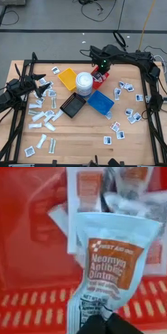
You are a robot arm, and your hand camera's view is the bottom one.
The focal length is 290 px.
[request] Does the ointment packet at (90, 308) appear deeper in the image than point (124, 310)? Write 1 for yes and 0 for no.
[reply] 0
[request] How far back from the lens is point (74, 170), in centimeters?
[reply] around 18.4 cm
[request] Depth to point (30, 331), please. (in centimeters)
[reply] around 16.9 cm
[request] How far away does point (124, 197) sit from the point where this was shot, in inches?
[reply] around 7.2 in
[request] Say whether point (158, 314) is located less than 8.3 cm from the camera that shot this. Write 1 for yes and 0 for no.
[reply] 0
